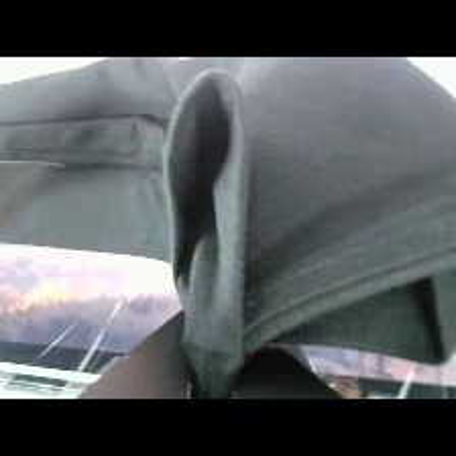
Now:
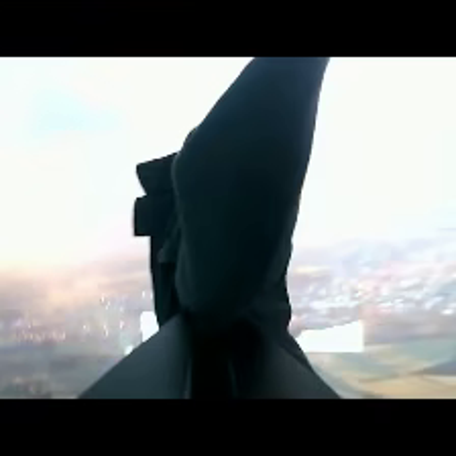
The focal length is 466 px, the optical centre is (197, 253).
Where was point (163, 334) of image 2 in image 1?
on the gripper
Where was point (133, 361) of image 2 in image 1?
on the gripper
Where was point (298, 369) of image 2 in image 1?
on the gripper
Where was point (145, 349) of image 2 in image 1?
on the gripper
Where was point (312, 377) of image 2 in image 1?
on the gripper
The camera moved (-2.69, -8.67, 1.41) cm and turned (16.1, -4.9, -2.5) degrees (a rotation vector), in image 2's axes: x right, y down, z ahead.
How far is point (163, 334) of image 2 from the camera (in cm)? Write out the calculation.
Same point in image 1: it moves with the camera, so can't triangulate
Depth ≈ 13.4 cm
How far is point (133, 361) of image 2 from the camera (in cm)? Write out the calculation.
Same point in image 1: it moves with the camera, so can't triangulate
Depth ≈ 11.7 cm
